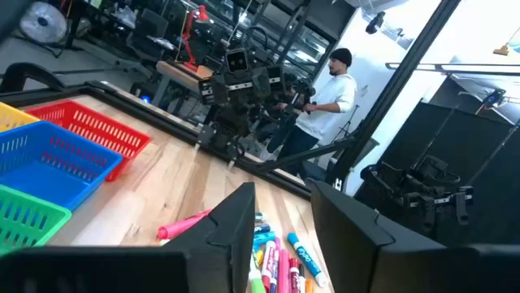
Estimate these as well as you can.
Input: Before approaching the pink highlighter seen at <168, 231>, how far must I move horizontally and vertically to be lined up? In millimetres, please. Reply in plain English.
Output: Needs 137mm to the left and 171mm down to point at the pink highlighter seen at <168, 231>.
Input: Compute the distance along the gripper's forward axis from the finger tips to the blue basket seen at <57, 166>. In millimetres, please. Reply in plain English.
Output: I'd say 235mm.
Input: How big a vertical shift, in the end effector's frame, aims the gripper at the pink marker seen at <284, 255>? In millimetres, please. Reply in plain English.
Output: Around 268mm down, I think.
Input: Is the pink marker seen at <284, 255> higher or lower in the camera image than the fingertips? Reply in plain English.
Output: The pink marker seen at <284, 255> is lower in the camera image.
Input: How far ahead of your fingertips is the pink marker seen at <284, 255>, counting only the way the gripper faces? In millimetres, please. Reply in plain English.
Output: About 264mm, forward only.
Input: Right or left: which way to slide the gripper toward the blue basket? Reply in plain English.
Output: Left!
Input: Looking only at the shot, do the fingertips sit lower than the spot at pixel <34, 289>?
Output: No.
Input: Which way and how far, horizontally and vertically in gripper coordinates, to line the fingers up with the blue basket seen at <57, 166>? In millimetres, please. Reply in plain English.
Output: The sideways and vertical offset from the gripper's axis to the blue basket seen at <57, 166> is 296mm to the left and 91mm down.
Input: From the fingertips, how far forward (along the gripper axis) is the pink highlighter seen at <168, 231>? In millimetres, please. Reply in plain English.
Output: Around 199mm to go.
